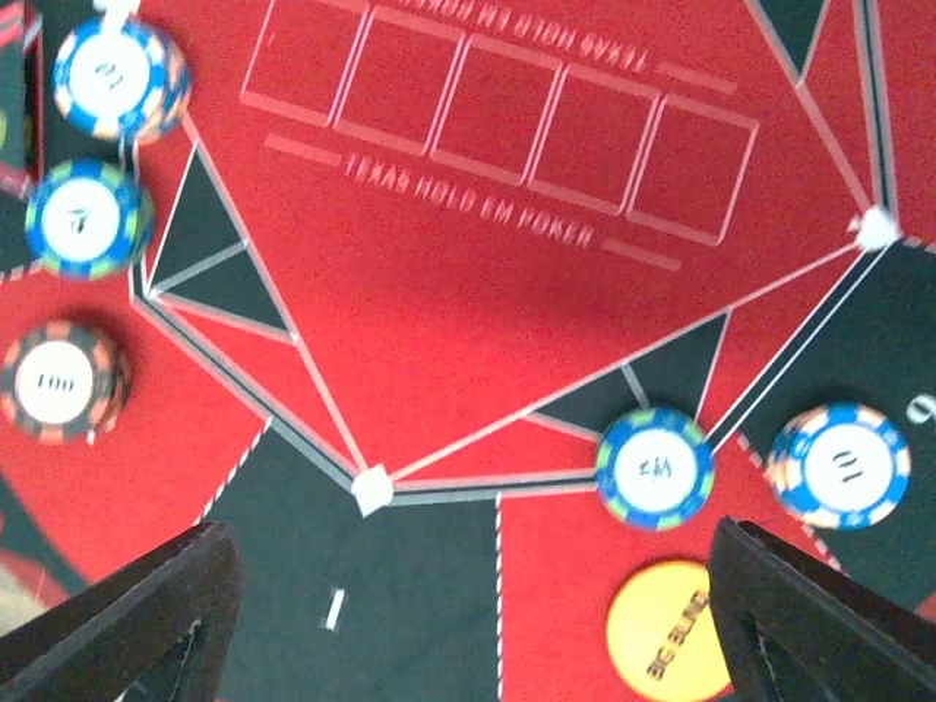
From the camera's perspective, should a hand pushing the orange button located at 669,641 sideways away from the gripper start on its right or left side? left
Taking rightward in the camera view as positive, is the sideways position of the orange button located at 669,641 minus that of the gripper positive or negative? positive
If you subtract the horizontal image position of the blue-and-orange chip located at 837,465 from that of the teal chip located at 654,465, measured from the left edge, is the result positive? no
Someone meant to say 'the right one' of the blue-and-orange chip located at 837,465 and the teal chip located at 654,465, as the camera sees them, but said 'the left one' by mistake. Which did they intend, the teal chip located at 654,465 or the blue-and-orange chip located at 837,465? the blue-and-orange chip
